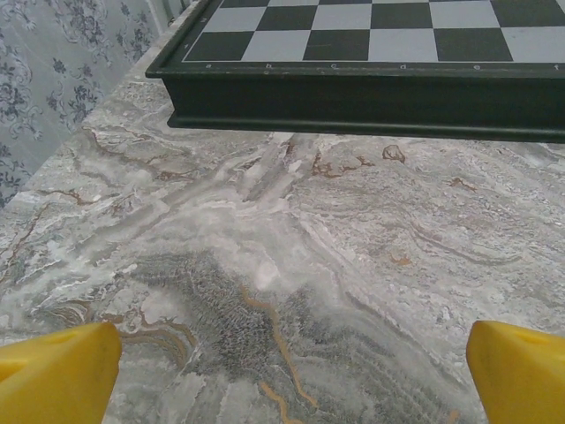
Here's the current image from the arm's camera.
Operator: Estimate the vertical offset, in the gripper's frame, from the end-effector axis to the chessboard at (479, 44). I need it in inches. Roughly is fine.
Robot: Move the gripper 3 in up.
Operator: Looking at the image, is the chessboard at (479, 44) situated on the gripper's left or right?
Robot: Right, as far as I can tell.
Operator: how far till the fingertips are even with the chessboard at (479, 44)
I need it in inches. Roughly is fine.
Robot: Still 6 in.
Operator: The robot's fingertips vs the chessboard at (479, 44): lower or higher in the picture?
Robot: In the picture, the robot's fingertips appear lower than the chessboard at (479, 44).
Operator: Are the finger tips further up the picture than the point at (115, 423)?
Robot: Yes.
